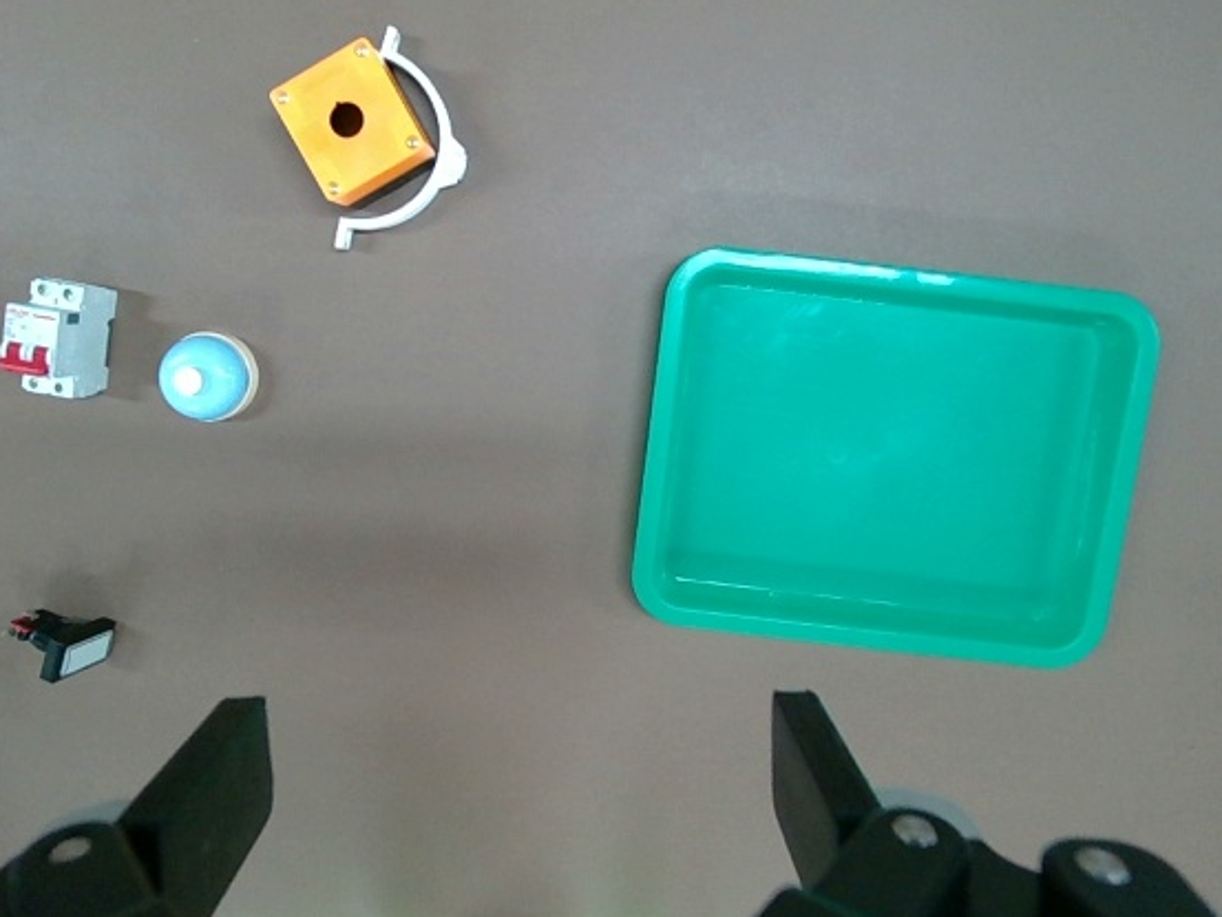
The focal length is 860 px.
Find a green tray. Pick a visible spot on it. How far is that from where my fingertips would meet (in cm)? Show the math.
Where the fingertips would meet: at (521, 710), depth ≈ 16.4 cm
Green tray: at (893, 451), depth ≈ 60.5 cm
Forward = object depth − fingertip depth = 60.5 − 16.4 = 44.1 cm
Right of the fingertips ≈ 23.5 cm
Down from the fingertips ≈ -2.2 cm
Total distance = √(forward² + right² + down²) = √(44.1² + 23.5² + (-2.2)²) = 50.0 cm
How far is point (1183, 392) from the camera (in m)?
0.593
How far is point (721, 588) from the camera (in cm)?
61.7
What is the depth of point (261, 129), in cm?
59.4
